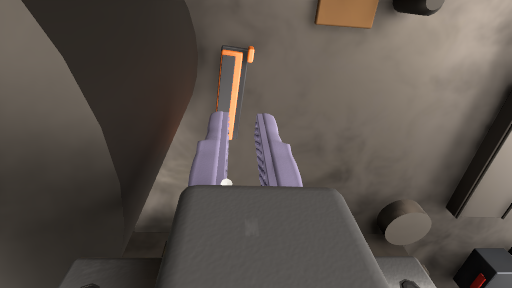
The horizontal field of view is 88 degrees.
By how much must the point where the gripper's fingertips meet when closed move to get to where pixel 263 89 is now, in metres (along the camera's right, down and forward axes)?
(0.018, -0.051, 0.143)

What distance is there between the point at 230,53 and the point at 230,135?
9.5cm

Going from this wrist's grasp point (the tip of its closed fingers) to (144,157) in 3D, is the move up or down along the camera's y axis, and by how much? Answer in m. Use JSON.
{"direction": "down", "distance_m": 0.018}

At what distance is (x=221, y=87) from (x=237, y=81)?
0.019m

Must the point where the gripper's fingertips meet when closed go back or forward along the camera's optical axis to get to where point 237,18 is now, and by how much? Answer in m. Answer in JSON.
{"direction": "forward", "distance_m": 0.104}

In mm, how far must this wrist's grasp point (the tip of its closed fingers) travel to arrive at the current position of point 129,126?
74

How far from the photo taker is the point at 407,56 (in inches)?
11.86

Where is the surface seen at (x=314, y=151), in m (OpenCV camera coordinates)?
(0.078, 0.010, 0.358)

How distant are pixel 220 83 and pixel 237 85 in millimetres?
19

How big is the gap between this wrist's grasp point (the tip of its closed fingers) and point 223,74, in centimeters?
13.2

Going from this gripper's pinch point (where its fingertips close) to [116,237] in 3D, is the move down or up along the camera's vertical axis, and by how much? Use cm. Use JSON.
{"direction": "down", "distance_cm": 5.0}

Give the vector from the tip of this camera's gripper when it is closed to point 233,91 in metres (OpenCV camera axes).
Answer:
(-0.016, -0.046, 0.126)

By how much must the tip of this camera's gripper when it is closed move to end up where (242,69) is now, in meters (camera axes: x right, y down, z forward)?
(-0.006, -0.069, 0.124)

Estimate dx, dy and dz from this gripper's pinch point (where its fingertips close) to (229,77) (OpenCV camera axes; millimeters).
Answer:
(-19, -59, 116)

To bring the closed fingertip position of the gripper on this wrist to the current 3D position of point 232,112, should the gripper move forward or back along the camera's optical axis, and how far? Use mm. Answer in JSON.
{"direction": "forward", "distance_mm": 139}

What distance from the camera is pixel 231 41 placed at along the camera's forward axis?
282 mm

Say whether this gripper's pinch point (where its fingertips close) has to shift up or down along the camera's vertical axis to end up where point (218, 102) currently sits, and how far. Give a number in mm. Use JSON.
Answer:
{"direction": "up", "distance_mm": 34}

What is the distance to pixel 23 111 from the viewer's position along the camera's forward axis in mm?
71

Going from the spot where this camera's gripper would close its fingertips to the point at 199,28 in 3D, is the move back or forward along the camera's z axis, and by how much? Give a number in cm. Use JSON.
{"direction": "forward", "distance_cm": 10.6}

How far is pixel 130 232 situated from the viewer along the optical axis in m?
0.127
